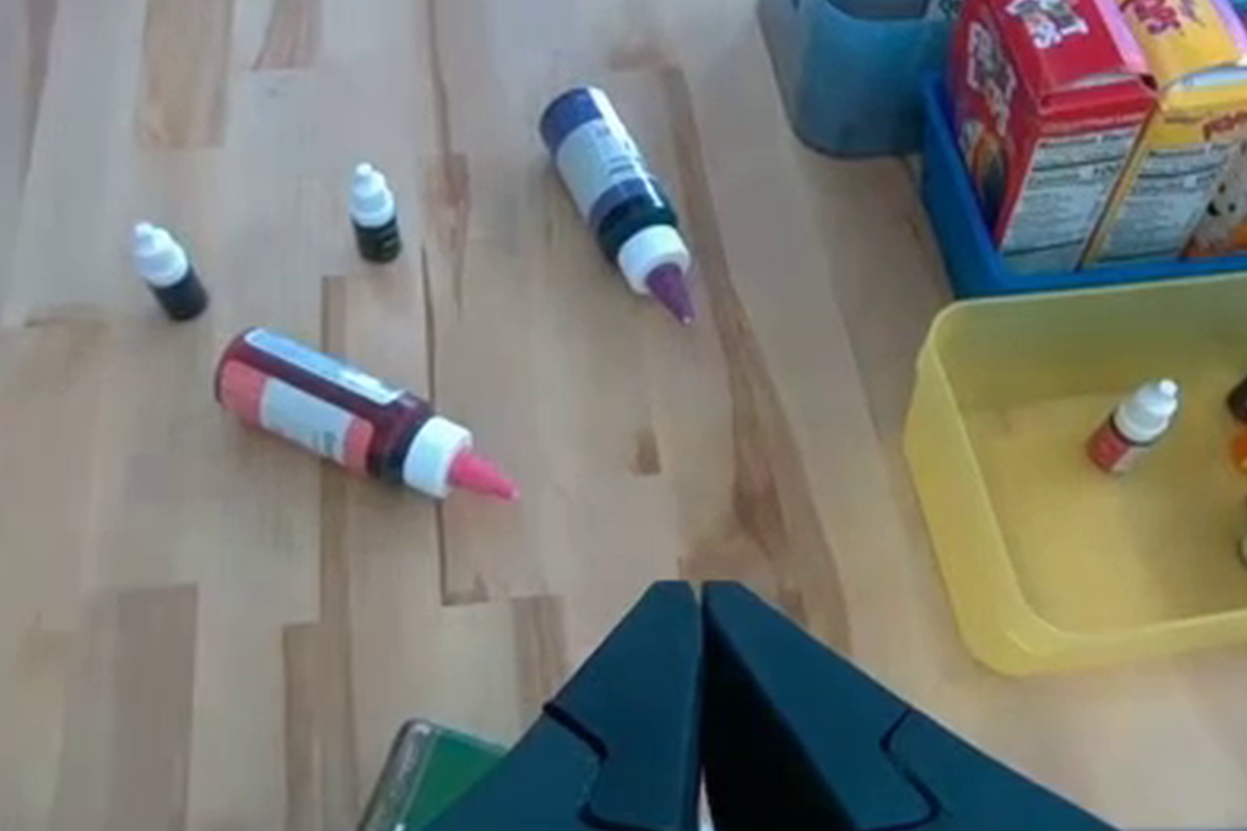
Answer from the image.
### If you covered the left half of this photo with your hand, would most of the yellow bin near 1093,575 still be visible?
yes

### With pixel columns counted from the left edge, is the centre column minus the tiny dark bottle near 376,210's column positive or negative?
positive

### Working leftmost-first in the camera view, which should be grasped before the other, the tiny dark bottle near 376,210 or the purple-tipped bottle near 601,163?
the tiny dark bottle

